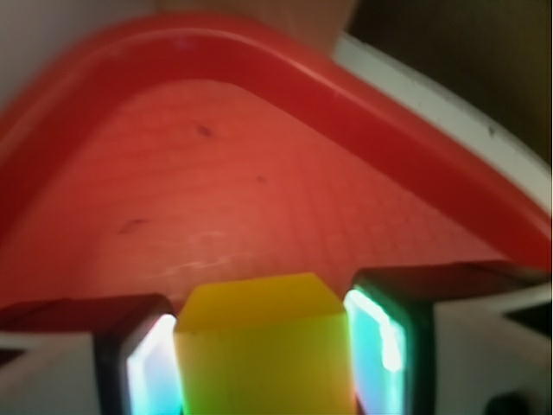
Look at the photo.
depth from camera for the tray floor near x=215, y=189 9.5 centimeters.
